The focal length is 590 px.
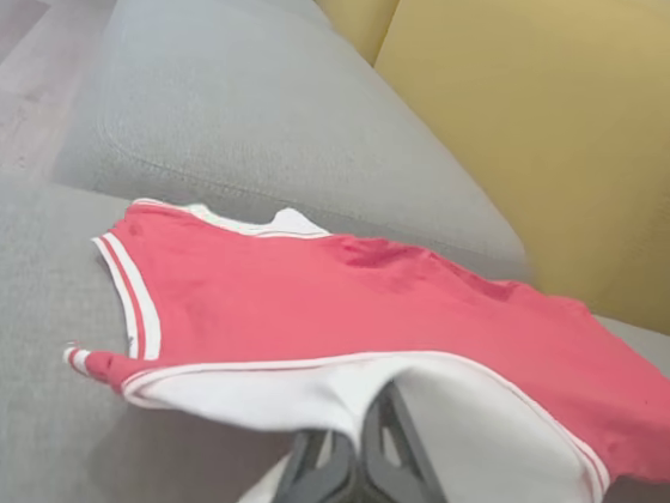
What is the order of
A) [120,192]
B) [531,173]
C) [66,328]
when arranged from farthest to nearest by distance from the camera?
[531,173]
[120,192]
[66,328]

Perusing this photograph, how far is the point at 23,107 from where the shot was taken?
1.38 metres

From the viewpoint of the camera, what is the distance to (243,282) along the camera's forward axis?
0.33 m

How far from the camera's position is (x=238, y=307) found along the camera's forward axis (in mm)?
306

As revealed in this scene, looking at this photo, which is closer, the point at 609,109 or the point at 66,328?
the point at 66,328

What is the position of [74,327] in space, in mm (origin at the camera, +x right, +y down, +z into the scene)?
(-122, 36, 274)

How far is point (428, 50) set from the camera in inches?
53.29

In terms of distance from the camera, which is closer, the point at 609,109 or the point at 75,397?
the point at 75,397

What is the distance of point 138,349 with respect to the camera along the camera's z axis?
10.56 inches

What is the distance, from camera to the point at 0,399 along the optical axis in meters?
0.22

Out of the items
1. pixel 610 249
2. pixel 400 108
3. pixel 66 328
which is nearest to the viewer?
pixel 66 328

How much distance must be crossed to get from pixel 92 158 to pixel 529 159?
0.61 metres

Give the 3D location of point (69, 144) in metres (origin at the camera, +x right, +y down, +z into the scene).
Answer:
(-0.271, -0.108, 0.626)

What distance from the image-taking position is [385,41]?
1.61m

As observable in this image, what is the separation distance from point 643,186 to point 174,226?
56.7cm

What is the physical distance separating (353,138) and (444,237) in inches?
7.07

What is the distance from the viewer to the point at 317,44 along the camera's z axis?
1.27 metres

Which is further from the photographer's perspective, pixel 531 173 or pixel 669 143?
pixel 531 173

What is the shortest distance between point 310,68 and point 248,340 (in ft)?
2.66

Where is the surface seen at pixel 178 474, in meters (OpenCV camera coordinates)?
(-0.062, 0.087, 0.221)

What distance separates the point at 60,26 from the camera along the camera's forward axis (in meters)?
2.01

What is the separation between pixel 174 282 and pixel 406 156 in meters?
0.55

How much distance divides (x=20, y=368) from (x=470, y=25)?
1.15 metres
